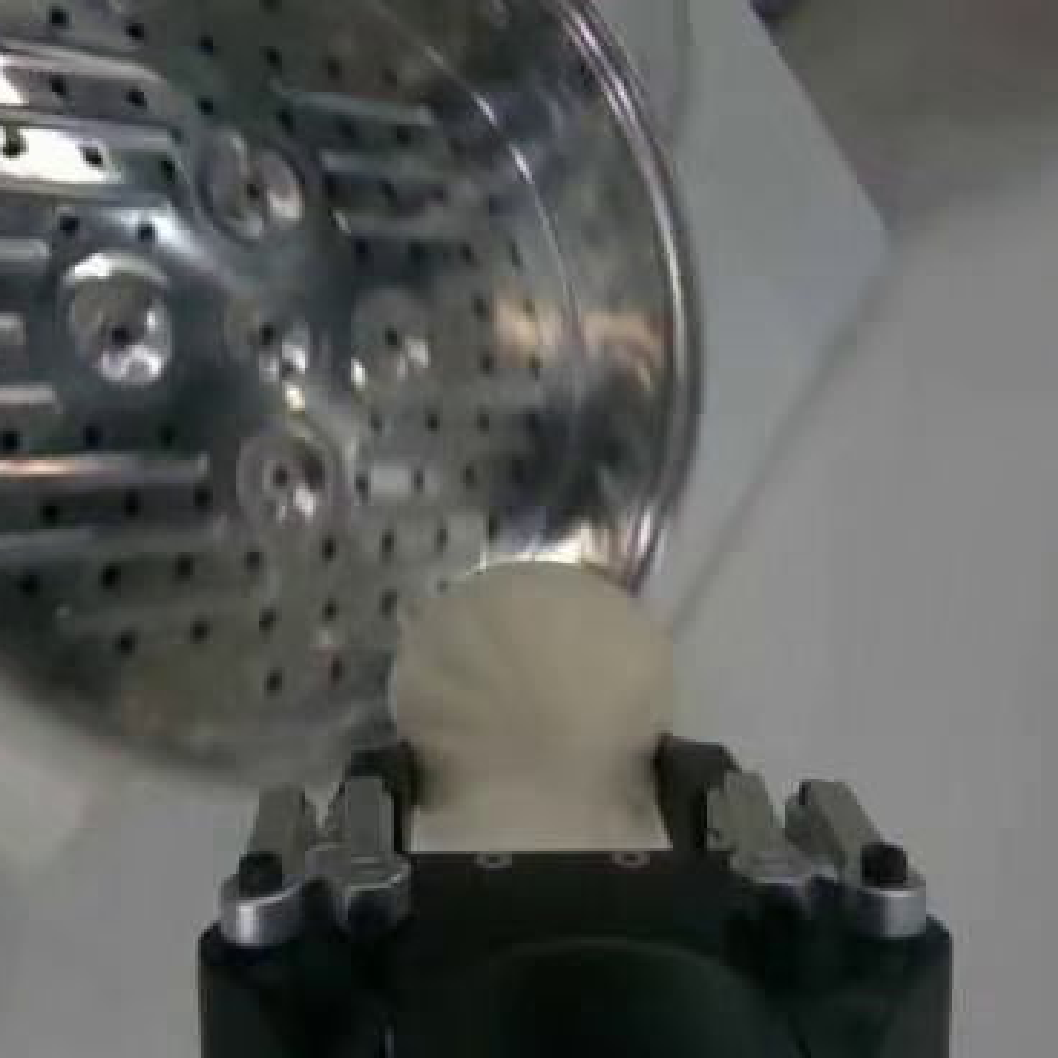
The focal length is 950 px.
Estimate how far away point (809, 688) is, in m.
0.549
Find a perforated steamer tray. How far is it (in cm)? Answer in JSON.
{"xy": [188, 346], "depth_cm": 33.2}
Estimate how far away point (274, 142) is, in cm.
35.1
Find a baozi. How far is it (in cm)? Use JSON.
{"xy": [527, 691], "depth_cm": 22.6}
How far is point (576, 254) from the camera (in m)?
0.403
